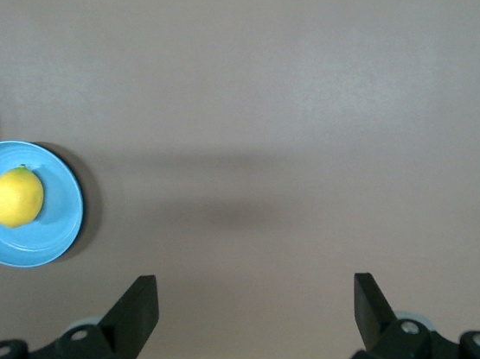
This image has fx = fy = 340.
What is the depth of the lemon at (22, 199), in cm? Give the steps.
Real size ≈ 8.9 cm
Edges: (22, 165), (22, 225)
Size in pixels = 225 − 165 = 60 px
Depth = focal length × real size / size in pixels = 340 × 8.9 / 60 = 50.4 cm
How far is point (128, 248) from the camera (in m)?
0.535
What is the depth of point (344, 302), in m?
0.531
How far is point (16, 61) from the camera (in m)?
0.509
